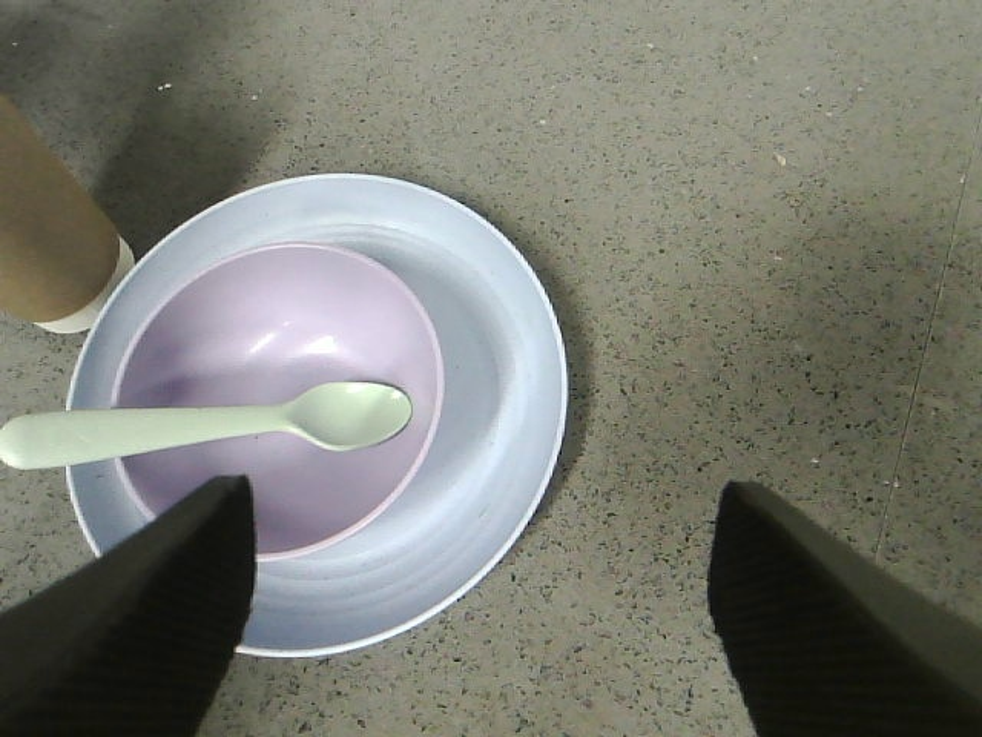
How far apart sideways are the gripper tips and the bowl at (278,321), and in what direction (centimeters)?

Left: 9.8cm.

How far apart sideways are the gripper tips and the cup at (66,257), and in what direction (centimeters)?

Left: 18.5cm.

How far apart sideways are the gripper tips and the pale mint-green spoon at (342,415), and in what direction (centimeters)?

Left: 6.4cm.

Forward distance along the gripper's pointing direction, fingertips to the cup at (66,257) (centimeters)?

22.9cm.

